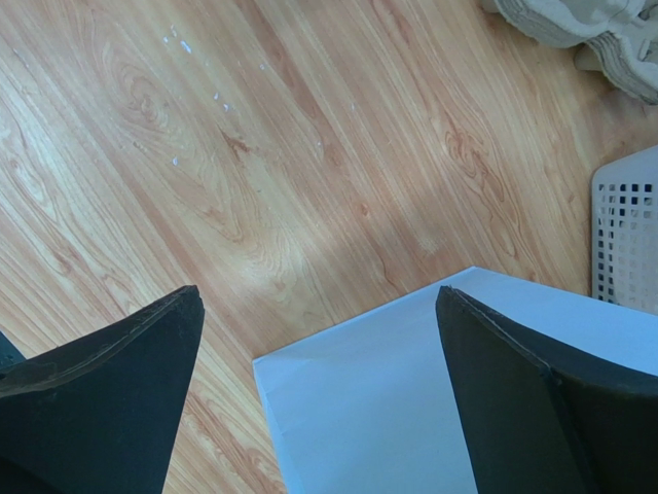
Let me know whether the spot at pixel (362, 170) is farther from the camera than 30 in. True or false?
false
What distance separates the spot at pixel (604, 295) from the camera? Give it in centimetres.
41
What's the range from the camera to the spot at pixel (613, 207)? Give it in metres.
0.39
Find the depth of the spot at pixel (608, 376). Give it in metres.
0.07
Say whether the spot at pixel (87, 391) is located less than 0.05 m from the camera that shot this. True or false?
false
